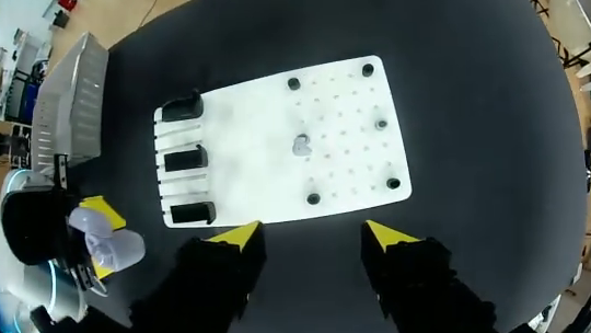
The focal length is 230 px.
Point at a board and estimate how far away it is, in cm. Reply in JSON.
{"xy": [346, 161], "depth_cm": 23.2}
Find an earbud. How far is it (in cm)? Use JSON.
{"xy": [302, 145], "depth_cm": 22.2}
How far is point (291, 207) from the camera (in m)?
0.23
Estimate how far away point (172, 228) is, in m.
0.24
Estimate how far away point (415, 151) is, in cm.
23.3
